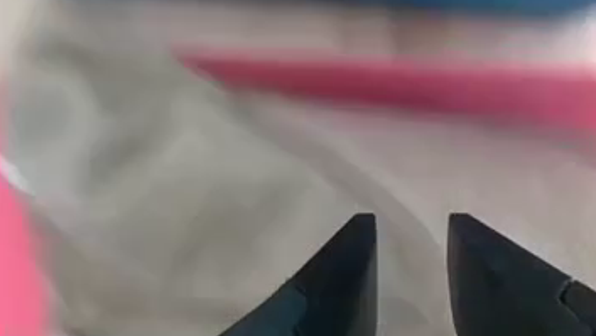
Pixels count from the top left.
less depth (the spot at pixel (x=178, y=34) vs the spot at pixel (x=142, y=301))	The spot at pixel (x=142, y=301).
less depth (the spot at pixel (x=292, y=287) vs the spot at pixel (x=325, y=70))	The spot at pixel (x=292, y=287).
Euclidean distance the spot at pixel (x=325, y=70) to the spot at pixel (x=292, y=287)	12.8 cm.
true distance the spot at pixel (x=178, y=34) to the spot at pixel (x=333, y=97)	6.3 cm.
measured distance the spot at pixel (x=264, y=260) to the spot at pixel (x=142, y=301)	4.1 cm.
